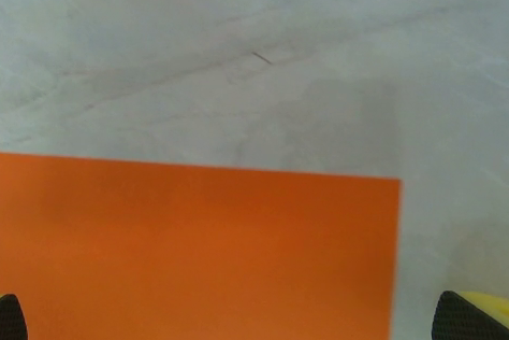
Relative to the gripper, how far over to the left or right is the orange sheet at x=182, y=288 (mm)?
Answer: About 12 millimeters left.
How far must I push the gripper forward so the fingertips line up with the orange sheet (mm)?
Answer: 17 millimeters forward.
